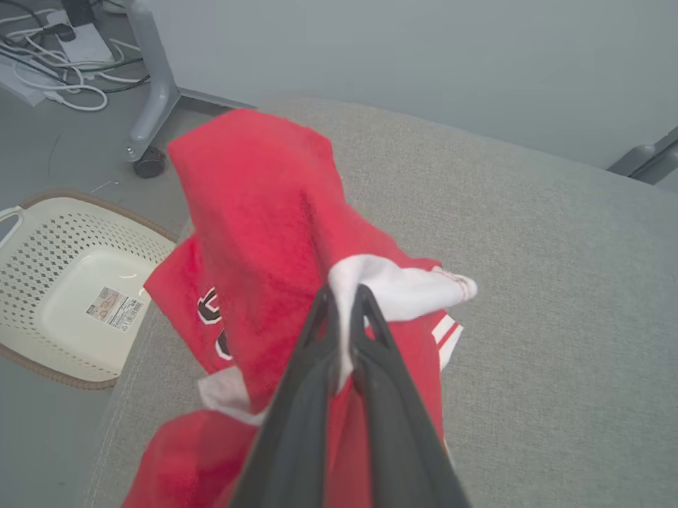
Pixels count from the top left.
| distance from camera to the point at (x=342, y=17) (centimetres) | 52.7 |
| the cream basket at pixel (x=5, y=282) depth (from camera) (centimetres) | 50.4 |
| 3D dist the point at (x=97, y=261) to the point at (x=14, y=452) (centimetres) | 28.5 |
| the point at (x=97, y=261) range from camera (centimetres) | 56.5 |
| farther of the point at (x=14, y=452) and the point at (x=605, y=111) | point at (x=605, y=111) |
| the point at (x=126, y=168) depth (centimetres) | 71.0 |
| nearest to cam (the point at (x=108, y=271)|the point at (x=85, y=115)) | point at (x=108, y=271) |
| true distance the point at (x=126, y=168) to the cream basket at pixel (x=5, y=282) (centimetres) | 30.3 |
